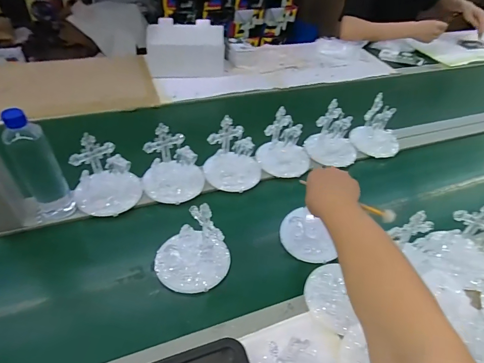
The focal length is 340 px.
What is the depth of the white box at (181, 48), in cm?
103.9
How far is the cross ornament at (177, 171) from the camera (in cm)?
70.5
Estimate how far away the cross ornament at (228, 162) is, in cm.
74.9
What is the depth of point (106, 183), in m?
0.620
